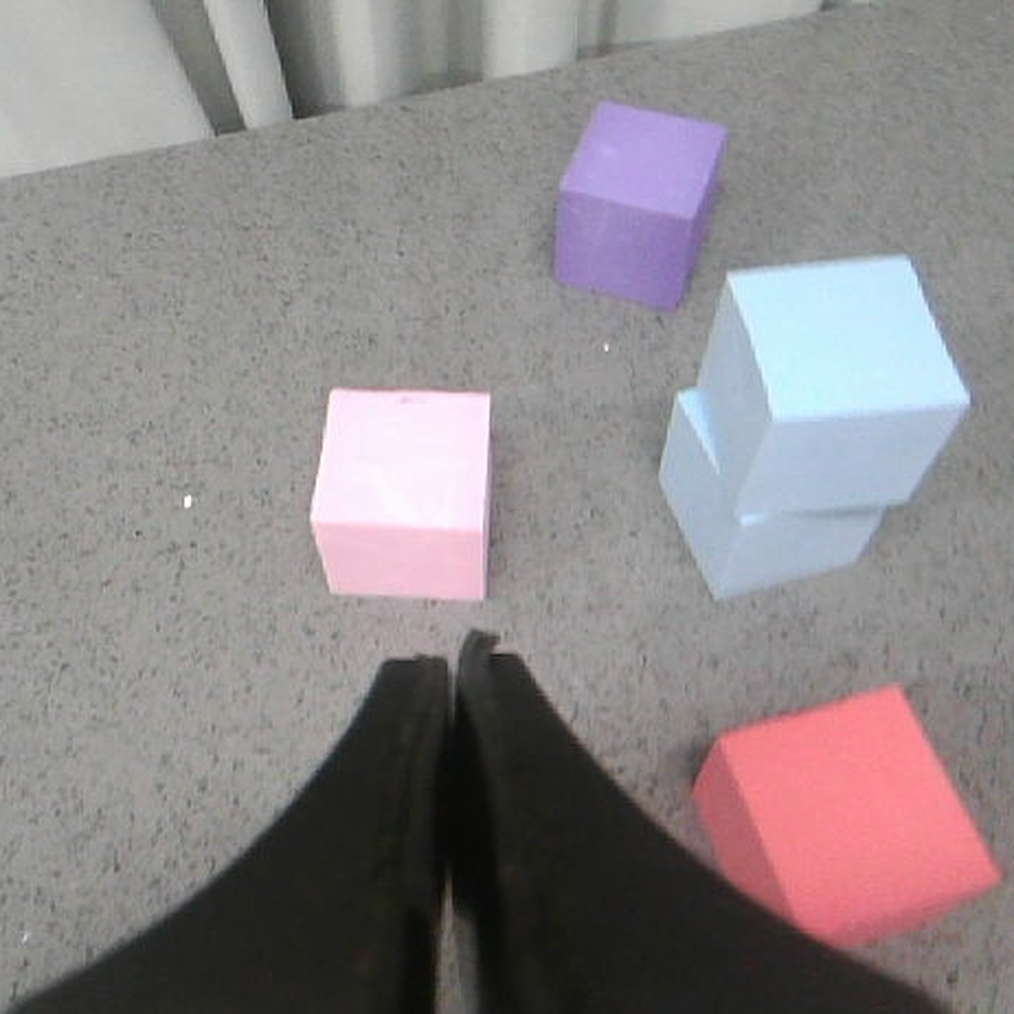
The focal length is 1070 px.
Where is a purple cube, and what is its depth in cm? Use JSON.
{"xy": [639, 181], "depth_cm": 46.1}
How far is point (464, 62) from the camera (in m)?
0.621
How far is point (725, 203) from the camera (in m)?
0.536
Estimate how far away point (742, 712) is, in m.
0.395
